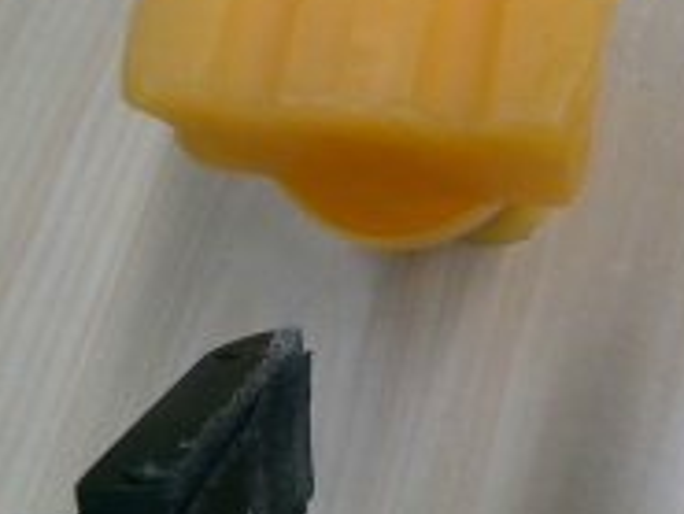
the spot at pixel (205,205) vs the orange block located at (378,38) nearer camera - The orange block located at (378,38)
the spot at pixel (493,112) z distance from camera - 114 millimeters
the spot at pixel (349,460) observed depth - 190 millimeters
